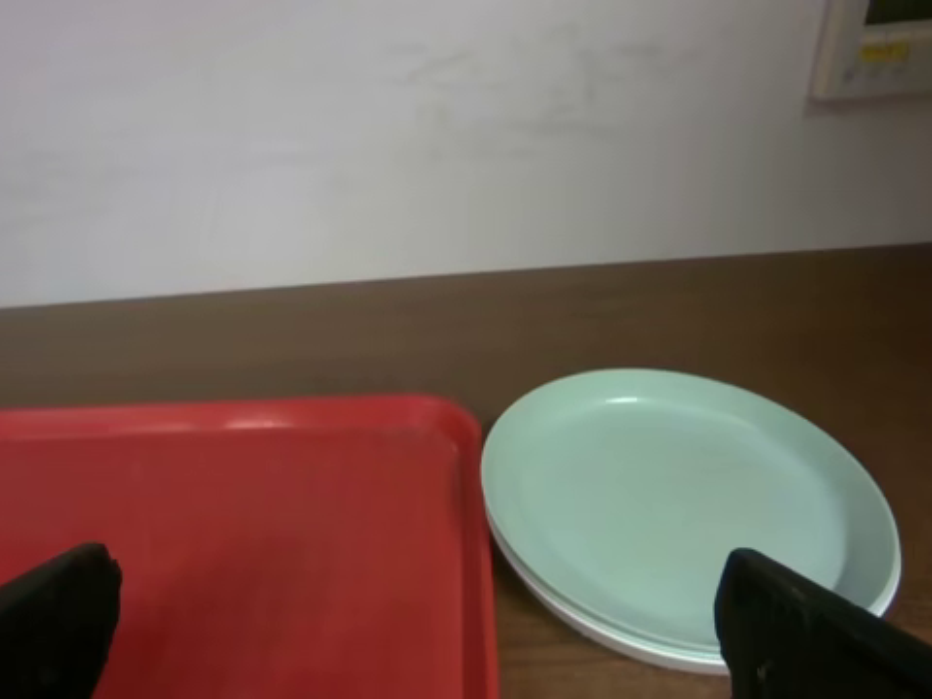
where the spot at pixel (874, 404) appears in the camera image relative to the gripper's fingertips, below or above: Above
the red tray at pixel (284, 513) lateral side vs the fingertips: Left
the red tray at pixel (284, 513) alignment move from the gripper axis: Left 7.3 cm / down 15.8 cm
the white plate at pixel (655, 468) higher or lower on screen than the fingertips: Higher
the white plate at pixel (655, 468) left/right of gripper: Right
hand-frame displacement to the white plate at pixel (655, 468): Right 12.9 cm / down 13.0 cm / forward 21.1 cm
